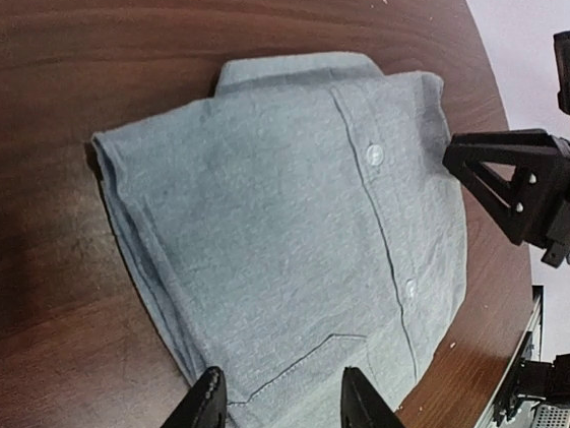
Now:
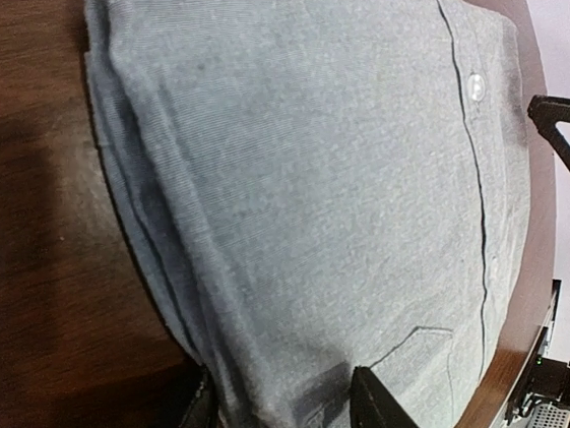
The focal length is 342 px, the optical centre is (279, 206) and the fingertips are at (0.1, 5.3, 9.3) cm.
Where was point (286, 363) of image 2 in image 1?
[232, 355]
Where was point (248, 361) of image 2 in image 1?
[204, 350]
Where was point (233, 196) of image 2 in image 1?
[188, 260]
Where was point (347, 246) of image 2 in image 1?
[264, 283]
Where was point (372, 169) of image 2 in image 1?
[276, 235]
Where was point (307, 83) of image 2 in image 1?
[228, 189]
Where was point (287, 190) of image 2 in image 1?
[220, 254]
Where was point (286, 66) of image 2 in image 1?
[214, 181]
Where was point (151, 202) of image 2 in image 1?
[147, 266]
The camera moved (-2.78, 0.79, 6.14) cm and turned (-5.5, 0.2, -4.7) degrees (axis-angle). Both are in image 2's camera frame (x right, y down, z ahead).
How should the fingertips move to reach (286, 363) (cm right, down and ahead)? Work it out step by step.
Match in image 1: (232, 355)
Lens distortion: too large to triangulate
Estimated depth ≈ 8.2 cm
Right of the camera ≈ 0.2 cm
Down from the camera ≈ 4.1 cm
From the fingertips = (right, down, depth) − fingertips = (0.2, 4.1, 8.2) − (0.1, 5.3, 9.3) = (0.1, -1.2, -1.1) cm
Is that point where the fingertips would close? maybe
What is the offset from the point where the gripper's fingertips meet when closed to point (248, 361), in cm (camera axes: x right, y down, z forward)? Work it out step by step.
Match in image 1: (204, 350)
Lens distortion: too large to triangulate
Estimated depth ≈ 7.4 cm
Right of the camera ≈ -0.7 cm
Down from the camera ≈ 3.6 cm
From the fingertips = (right, down, depth) − fingertips = (-0.7, 3.6, 7.4) − (0.1, 5.3, 9.3) = (-0.8, -1.7, -1.9) cm
Is that point where the fingertips would close? no
